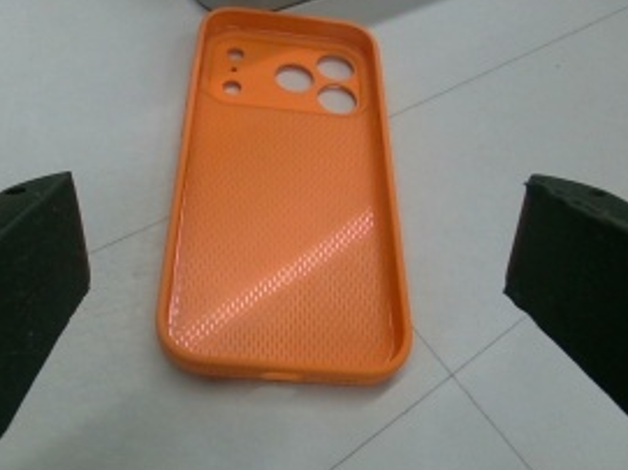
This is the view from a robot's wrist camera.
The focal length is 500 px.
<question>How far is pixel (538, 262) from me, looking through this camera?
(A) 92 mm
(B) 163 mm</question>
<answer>(A) 92 mm</answer>
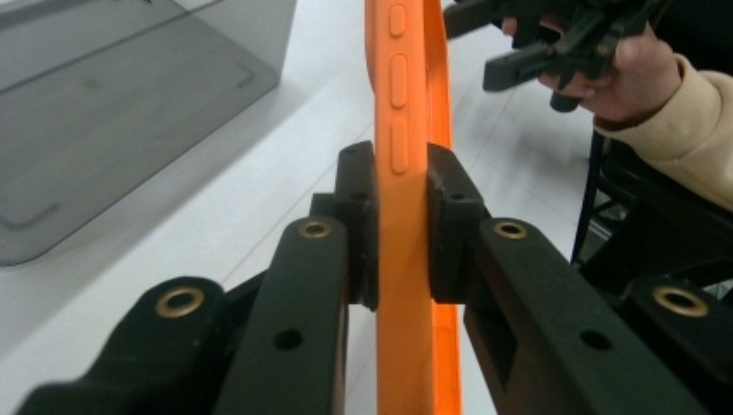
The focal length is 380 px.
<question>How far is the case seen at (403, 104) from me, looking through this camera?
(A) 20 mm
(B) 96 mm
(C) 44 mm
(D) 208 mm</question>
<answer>(B) 96 mm</answer>
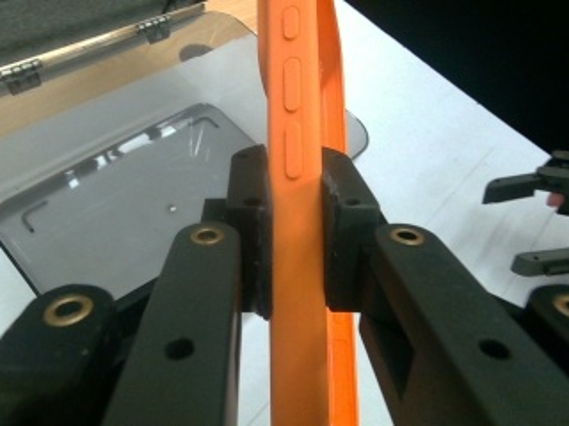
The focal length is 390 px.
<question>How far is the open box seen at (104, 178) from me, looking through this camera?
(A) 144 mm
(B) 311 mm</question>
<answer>(B) 311 mm</answer>
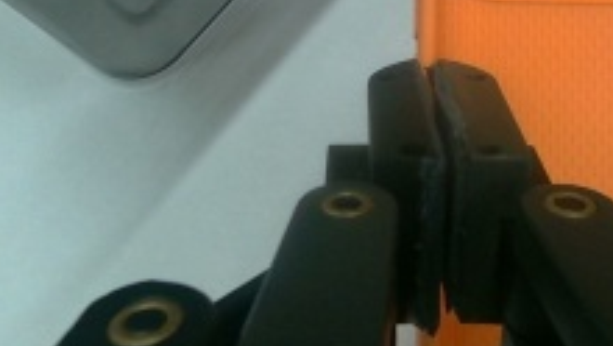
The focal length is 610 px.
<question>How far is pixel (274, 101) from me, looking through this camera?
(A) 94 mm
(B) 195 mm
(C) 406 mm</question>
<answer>(B) 195 mm</answer>
